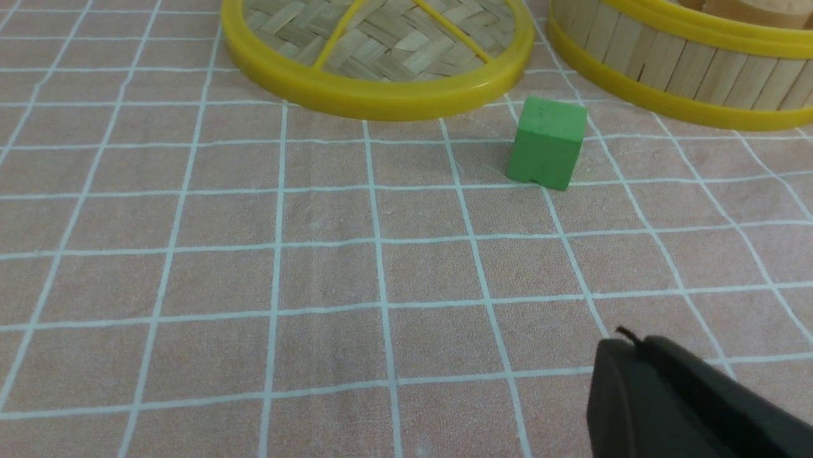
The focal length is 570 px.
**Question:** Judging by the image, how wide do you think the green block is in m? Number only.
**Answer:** 0.035

